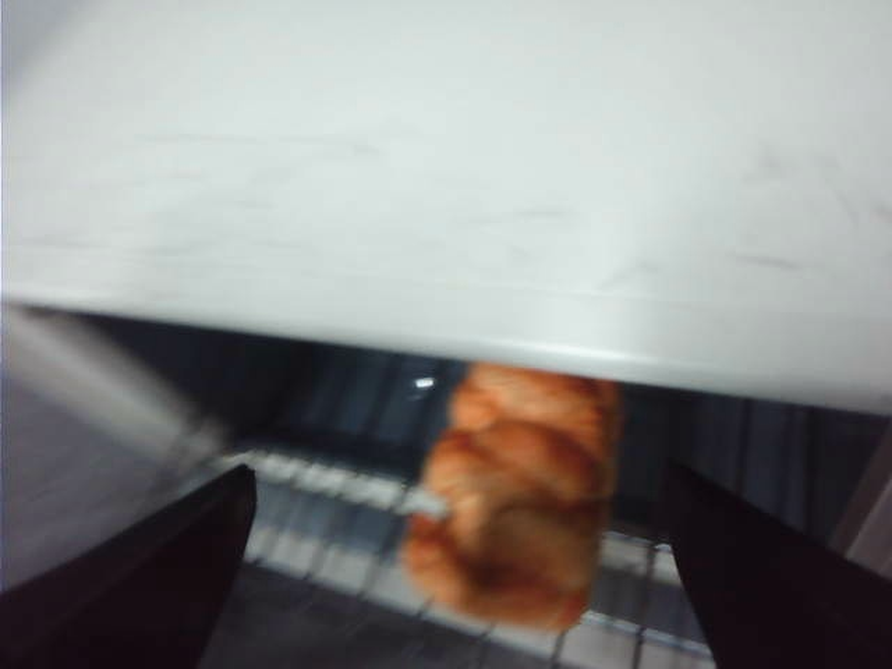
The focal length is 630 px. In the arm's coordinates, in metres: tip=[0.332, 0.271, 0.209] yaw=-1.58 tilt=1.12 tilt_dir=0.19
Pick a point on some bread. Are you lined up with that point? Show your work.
Bread: at (517, 489)
Where the gripper would land, going straight down: (545, 587)
Gap right in the image ≈ -0.002 m
Gap up in the image ≈ 0.023 m
Image right, in the arm's axes = (cos(yaw), sin(yaw)) = (cos(-1.58), sin(-1.58)) = (-0.009, -1.000)
Image up, in the arm's axes = (-sin(yaw), cos(yaw)) = (1.000, -0.009)
Move = gap right × image right + gap up × image up = -0.002 × (-0.009, -1.000) + 0.023 × (1.000, -0.009) = (0.023, 0.002) m
Goal = tip + move = (0.332, 0.271) + (0.023, 0.002) = (0.355, 0.273) m
Distance to move = √(0.023² + 0.002²) = 0.023 m
Lined up (within 0.02 m)? 0.023 ≥ 0.02, so no
